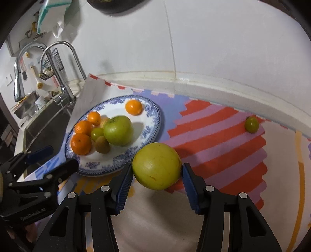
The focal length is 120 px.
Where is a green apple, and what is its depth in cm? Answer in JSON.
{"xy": [118, 130], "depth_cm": 16.7}
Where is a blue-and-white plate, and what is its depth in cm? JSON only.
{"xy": [155, 118], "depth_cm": 21.4}
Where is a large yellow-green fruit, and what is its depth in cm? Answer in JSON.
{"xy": [157, 165], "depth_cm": 10.0}
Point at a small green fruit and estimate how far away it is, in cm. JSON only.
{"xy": [251, 124], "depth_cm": 15.7}
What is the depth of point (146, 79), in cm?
27.5
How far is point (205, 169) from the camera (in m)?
0.15
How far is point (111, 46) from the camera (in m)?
0.25
